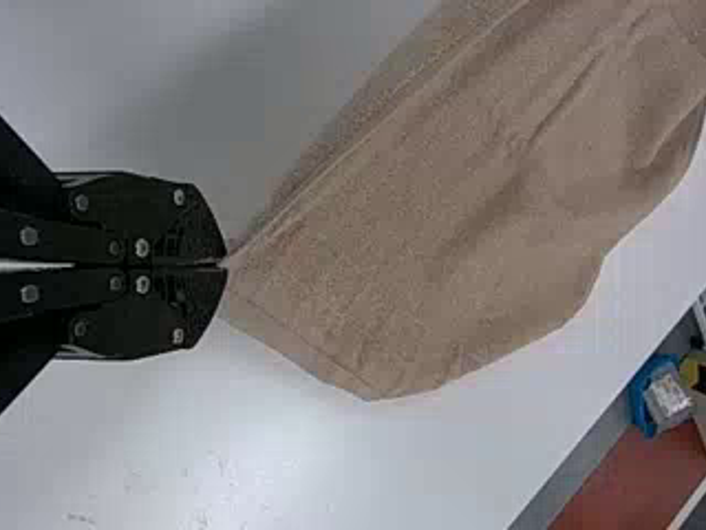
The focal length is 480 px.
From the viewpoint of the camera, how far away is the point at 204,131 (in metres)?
0.274

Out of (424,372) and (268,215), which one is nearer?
(268,215)

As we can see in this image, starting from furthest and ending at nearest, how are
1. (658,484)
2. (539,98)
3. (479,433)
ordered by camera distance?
(658,484) → (479,433) → (539,98)

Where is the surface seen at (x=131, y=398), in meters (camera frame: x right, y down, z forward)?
(-0.126, 0.076, 0.281)

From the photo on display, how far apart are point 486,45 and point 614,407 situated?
195.2 cm

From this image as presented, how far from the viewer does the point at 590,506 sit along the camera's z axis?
1943mm

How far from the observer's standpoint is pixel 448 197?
13.14 inches

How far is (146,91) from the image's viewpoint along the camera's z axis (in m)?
0.259

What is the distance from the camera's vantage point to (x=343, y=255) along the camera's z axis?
1.033 ft

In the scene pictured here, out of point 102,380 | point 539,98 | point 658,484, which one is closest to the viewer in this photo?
point 102,380

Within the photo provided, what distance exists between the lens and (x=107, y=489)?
28.7 centimetres

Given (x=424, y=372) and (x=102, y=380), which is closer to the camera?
(x=102, y=380)

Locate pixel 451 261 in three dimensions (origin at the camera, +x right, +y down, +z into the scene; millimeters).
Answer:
(71, -2, 343)

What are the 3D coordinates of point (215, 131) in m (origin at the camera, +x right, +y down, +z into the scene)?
(-0.078, -0.076, 0.276)

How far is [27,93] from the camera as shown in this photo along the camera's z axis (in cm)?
23.8

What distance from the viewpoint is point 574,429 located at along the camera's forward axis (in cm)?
45.7

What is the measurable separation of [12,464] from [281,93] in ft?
0.817

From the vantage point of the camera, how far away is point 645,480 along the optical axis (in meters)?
2.092

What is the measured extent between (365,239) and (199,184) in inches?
4.22

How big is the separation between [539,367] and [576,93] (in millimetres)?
232

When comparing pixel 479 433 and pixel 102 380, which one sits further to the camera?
pixel 479 433

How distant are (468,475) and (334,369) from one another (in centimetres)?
18.0

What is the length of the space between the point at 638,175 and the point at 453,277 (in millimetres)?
198
